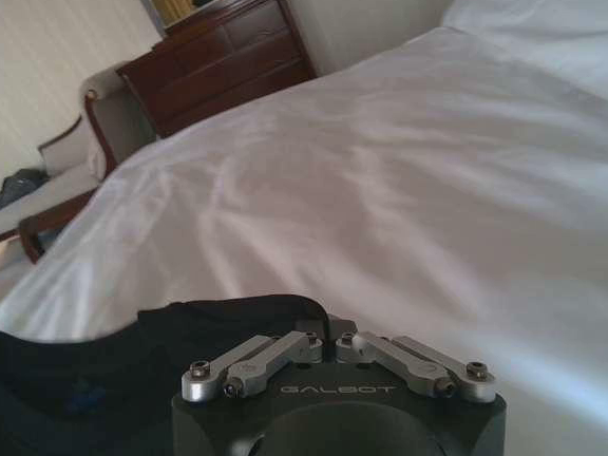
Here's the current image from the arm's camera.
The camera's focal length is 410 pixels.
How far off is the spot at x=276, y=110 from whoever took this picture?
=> 103.6 centimetres
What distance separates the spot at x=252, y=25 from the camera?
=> 246.1 centimetres
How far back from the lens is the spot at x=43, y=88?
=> 312.8 centimetres
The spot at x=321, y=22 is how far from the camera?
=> 286.3 centimetres
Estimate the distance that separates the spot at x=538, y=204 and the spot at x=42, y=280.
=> 83.4 centimetres
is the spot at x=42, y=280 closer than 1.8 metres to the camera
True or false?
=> true
